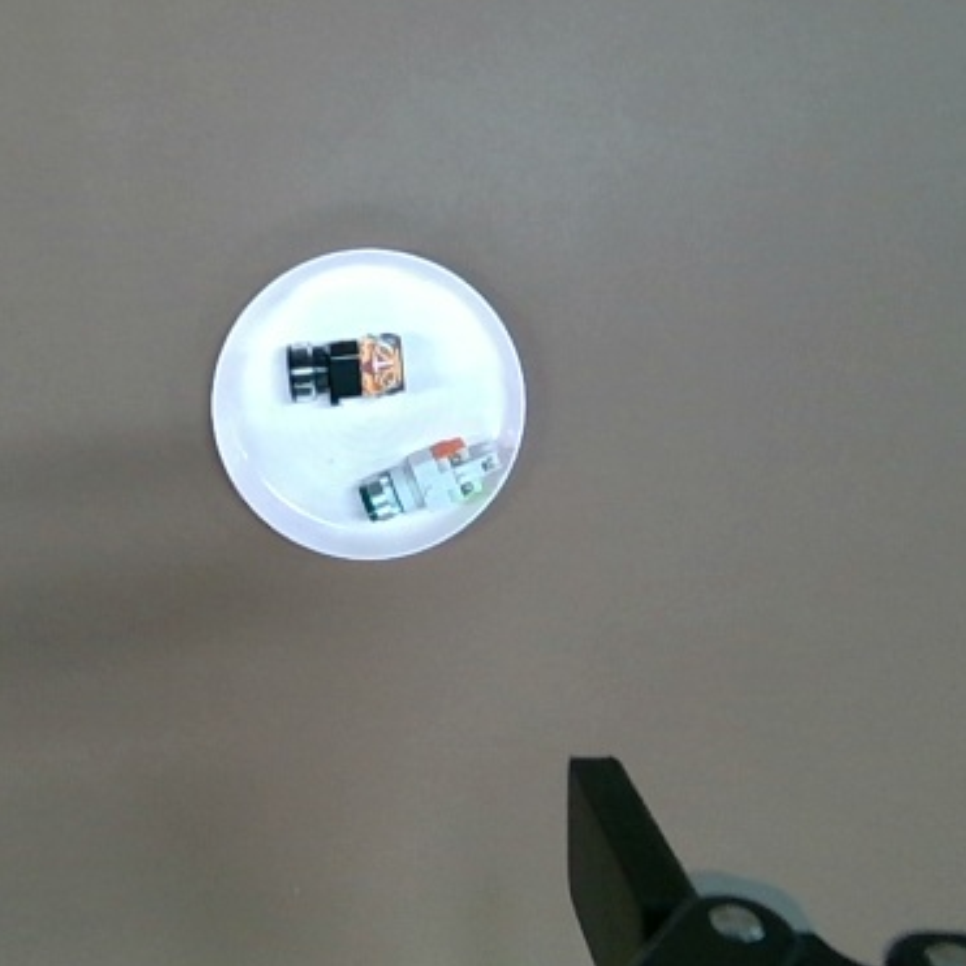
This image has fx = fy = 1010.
The true width of the pink plate near (282, 490) is 0.185 m.
Relative to the camera, the pink plate near (282, 490) sits at a depth of 0.614 m.
